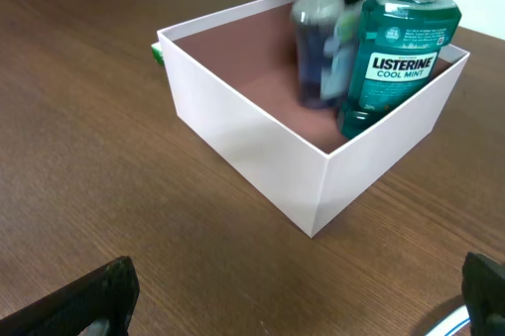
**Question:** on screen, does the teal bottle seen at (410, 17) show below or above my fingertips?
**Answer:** The teal bottle seen at (410, 17) appears above the fingertips in the picture.

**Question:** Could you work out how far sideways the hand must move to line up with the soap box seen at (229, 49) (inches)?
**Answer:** Relative to the jaws, the side-to-side position of the soap box seen at (229, 49) is 2.6 inches to the left.

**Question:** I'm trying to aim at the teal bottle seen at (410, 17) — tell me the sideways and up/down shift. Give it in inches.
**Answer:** The horizontal and vertical correction to target the teal bottle seen at (410, 17) is 3.3 inches to the right and 2.6 inches up.

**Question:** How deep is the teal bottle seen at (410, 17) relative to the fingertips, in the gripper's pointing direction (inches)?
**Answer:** The approach-axis offset between the TCP and the teal bottle seen at (410, 17) is 7.0 inches.

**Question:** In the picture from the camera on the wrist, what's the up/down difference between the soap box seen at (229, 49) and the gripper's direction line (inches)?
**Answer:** Relative to where the jaws point in the wrist view, the soap box seen at (229, 49) is 1.4 inches up.

